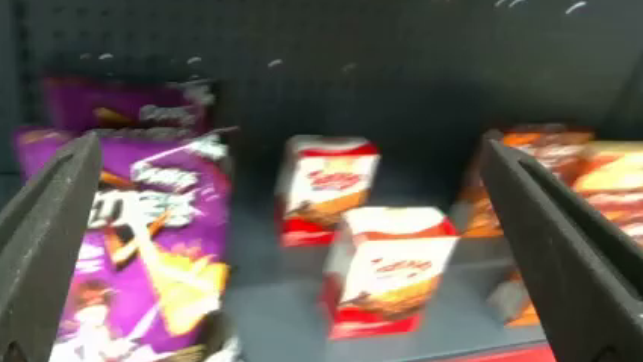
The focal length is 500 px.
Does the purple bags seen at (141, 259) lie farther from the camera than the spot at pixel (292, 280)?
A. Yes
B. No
B
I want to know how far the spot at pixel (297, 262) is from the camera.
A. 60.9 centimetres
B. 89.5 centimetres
A
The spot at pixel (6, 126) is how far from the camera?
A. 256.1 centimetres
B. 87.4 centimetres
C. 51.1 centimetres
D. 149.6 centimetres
C
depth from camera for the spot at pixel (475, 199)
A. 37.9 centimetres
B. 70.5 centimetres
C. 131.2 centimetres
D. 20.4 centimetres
B
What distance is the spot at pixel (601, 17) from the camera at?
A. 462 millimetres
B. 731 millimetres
B
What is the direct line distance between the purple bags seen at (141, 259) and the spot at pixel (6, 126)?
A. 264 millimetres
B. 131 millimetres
A
